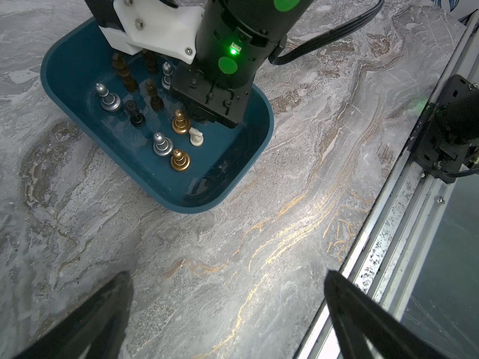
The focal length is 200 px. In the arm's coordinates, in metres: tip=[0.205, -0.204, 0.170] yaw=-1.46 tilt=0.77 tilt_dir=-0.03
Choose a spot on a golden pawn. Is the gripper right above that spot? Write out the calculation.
Golden pawn: pixel (179, 159)
Going straight down, the gripper lands at: (214, 253)
Error right in the image ≈ -0.045 m
Error up in the image ≈ 0.104 m
Image right, in the arm's axes = (cos(yaw), sin(yaw)) = (cos(-1.46), sin(-1.46)) = (0.111, -0.994)
Image up, in the arm's axes = (-sin(yaw), cos(yaw)) = (0.994, 0.111)
Move = error right × image right + error up × image up = -0.045 × (0.111, -0.994) + 0.104 × (0.994, 0.111) = (0.098, 0.056) m
Target = tip + move = (0.205, -0.204) + (0.098, 0.056) = (0.303, -0.148) m
Distance to move = √(0.098² + 0.056²) = 0.113 m
Lined up (within 0.02 m)? 0.113 ≥ 0.02, so no
